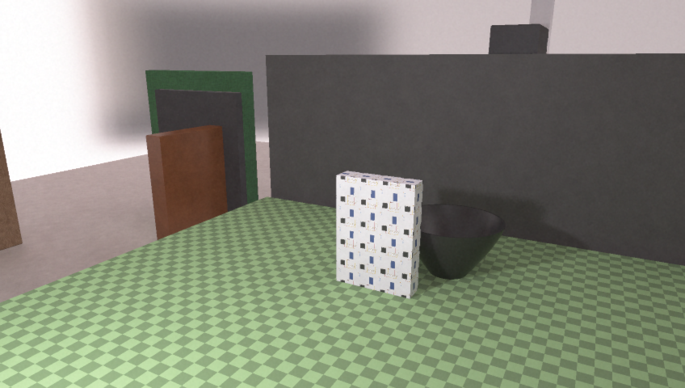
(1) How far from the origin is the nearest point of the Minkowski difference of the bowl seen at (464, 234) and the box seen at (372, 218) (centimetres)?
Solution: 0.9 cm
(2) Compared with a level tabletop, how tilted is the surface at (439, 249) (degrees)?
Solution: 63 deg
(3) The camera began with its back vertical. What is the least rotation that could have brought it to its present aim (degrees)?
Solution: 16 deg
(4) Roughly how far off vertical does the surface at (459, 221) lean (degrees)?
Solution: 27 deg
